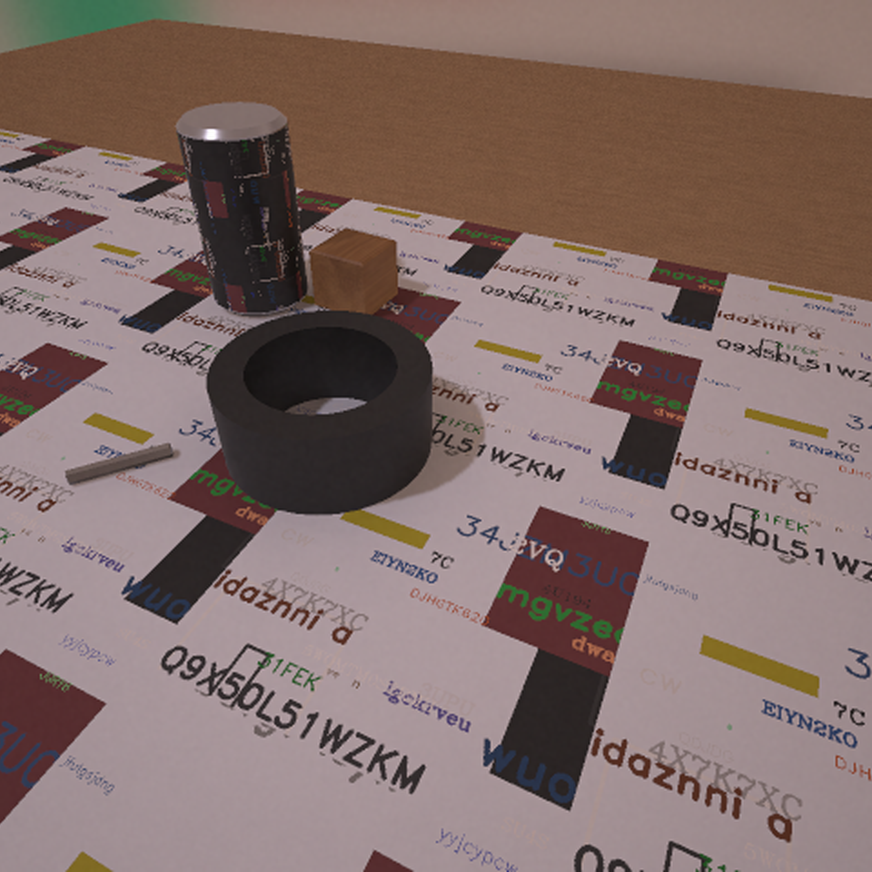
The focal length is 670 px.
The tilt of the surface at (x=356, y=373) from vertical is 0 degrees.
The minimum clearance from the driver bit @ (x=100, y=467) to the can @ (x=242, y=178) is 13 cm.
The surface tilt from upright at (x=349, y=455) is 0 degrees.
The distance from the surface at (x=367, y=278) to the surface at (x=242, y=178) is 10 cm.
